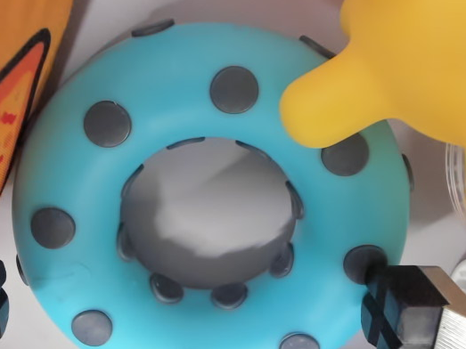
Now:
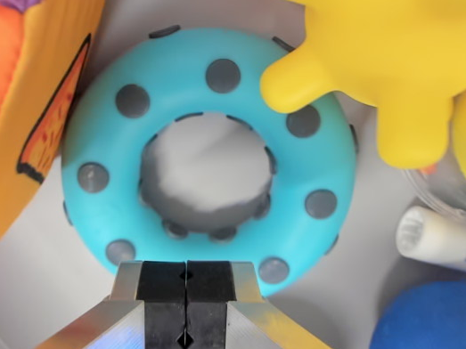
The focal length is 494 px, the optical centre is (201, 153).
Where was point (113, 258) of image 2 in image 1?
[82, 335]
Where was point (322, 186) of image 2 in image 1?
[366, 241]
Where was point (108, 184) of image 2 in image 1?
[74, 236]
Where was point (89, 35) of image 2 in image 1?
[45, 31]
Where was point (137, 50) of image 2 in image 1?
[115, 53]
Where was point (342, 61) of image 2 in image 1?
[427, 74]
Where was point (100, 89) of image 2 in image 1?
[62, 106]
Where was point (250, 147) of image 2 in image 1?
[269, 178]
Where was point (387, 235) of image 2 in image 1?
hidden
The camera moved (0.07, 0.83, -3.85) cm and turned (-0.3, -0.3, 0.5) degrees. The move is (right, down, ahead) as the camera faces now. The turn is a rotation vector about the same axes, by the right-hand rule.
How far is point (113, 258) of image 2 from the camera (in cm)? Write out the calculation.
Match in image 1: (82, 335)
Lens distortion: small
Without the rotation = (82, 335) rotated by (0.3, 0.3, -0.5) degrees = (87, 333)
Parallax in y = 333 - 258 = 75 px
Pixels from centre = 333 - 153 = 180 px
Depth = (focal length * move down - pixels from centre * move ahead) / parallax = (494 * 0.83 - 180 * (-3.85)) / 75 = (410.02 - (-693)) / 75 = 1103.02 / 75 = 14.7 cm
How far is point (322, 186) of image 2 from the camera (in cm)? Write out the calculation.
Match in image 1: (366, 241)
Lens distortion: small
Without the rotation = (366, 241) rotated by (0.3, 0.3, -0.5) degrees = (369, 237)
Parallax in y = 237 - 186 = 51 px
Pixels from centre = 237 - 153 = 84 px
Depth = (focal length * move down - pixels from centre * move ahead) / parallax = (494 * 0.83 - 84 * (-3.85)) / 51 = (410.02 - (-323.4)) / 51 = 733.42 / 51 = 14.4 cm
